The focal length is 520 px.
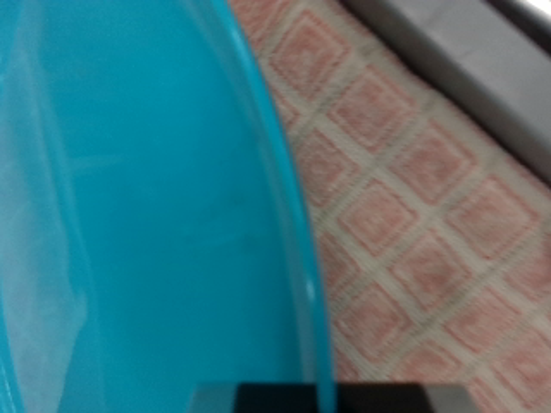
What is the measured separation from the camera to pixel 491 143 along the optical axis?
0.138 meters

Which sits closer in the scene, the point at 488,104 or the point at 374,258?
the point at 488,104

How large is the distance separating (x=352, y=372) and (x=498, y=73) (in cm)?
9.2

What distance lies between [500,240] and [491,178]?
17mm

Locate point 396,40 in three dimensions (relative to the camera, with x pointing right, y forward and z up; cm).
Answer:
(2.9, 13.8, 4.3)

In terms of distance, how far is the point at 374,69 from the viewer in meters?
0.141

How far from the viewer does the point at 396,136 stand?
14.3 centimetres

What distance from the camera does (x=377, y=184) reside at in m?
0.149

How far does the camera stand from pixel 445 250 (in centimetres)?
14.7

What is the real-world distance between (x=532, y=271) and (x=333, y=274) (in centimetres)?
5.4

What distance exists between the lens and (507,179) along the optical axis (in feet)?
0.451

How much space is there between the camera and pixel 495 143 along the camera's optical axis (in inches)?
5.42

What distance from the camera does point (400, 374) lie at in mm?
155

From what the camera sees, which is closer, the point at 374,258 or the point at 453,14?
the point at 453,14

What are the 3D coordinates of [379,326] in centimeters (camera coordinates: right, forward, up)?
(2.8, 15.4, -3.5)

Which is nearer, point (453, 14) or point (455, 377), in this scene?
point (453, 14)

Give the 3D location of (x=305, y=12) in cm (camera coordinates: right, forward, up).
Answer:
(0.6, 14.4, 5.2)

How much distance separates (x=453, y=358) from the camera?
0.153 metres

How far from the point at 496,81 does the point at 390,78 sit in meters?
0.028

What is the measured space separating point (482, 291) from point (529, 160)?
0.038 metres

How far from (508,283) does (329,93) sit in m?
0.071
